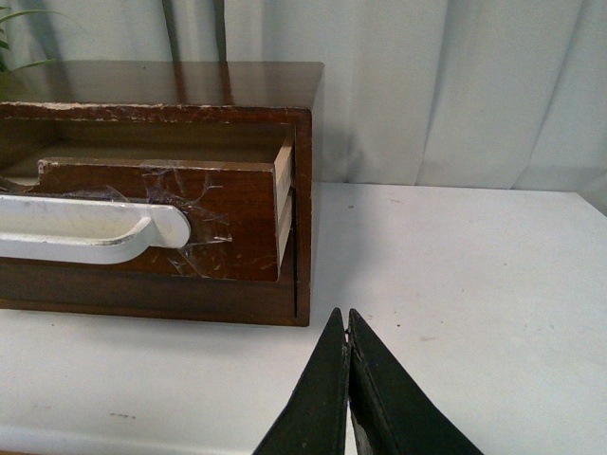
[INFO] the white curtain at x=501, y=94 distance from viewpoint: 55 centimeters
